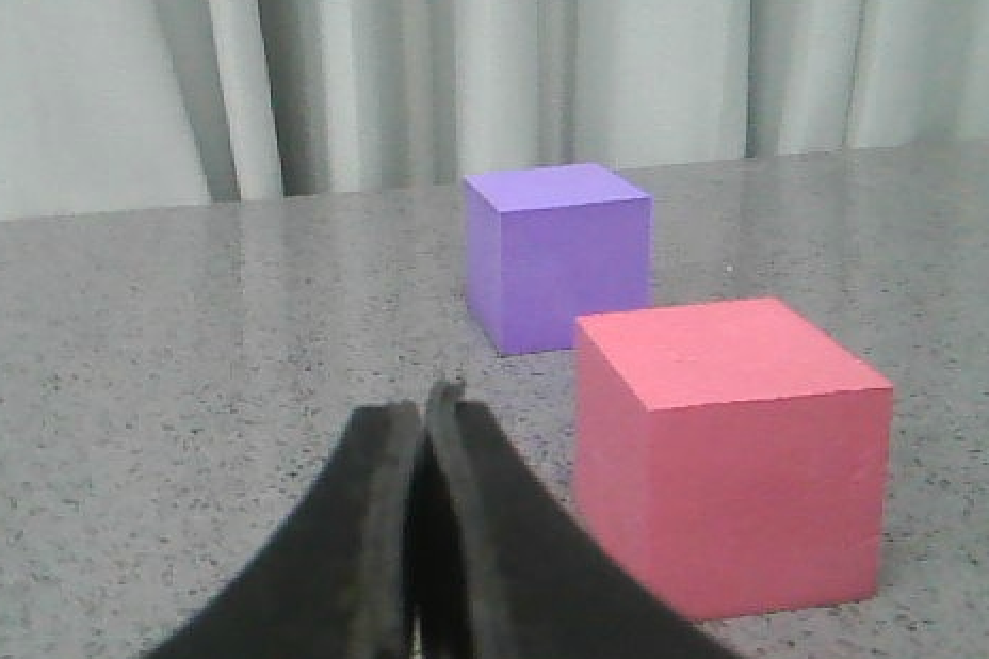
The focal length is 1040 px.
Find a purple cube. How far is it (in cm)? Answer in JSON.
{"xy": [559, 235], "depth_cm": 39.7}
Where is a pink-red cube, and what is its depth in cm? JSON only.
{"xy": [730, 427], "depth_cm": 24.2}
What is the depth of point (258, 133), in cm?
64.1
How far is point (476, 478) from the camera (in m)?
0.099
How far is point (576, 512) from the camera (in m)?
0.302
